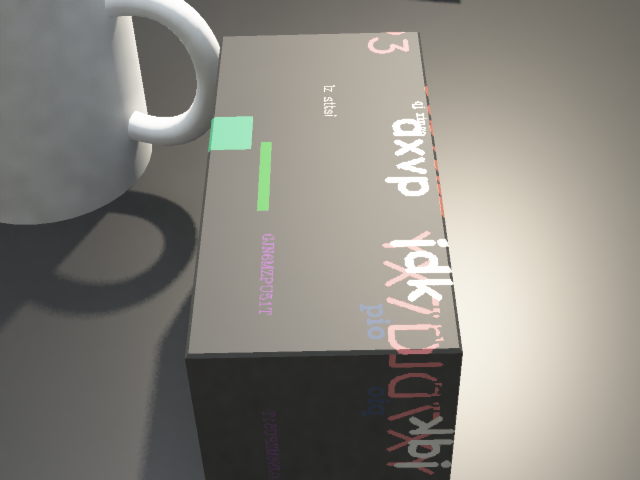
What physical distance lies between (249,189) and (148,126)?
0.364ft

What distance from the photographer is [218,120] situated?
297 mm

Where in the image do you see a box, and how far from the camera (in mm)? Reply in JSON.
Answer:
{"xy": [323, 267], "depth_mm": 253}

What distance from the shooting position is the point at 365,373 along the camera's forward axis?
0.783 feet

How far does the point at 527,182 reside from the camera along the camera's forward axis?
0.386 metres

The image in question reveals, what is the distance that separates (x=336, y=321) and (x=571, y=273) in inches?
5.36

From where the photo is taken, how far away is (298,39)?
32.5cm

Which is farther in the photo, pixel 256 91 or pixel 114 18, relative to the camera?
pixel 114 18

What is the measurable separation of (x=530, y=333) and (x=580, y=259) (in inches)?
1.53

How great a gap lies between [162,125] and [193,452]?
0.123m

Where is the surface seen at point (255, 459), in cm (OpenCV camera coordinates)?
(-1.6, 5.3, 26.1)

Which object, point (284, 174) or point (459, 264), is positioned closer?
point (284, 174)

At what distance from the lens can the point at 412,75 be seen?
0.310 metres

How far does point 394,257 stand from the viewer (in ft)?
0.838

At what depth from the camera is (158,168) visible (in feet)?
1.301

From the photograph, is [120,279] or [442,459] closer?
[442,459]

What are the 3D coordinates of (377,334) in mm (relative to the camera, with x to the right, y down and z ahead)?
(13, 21, 238)

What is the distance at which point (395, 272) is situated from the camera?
25.2 centimetres
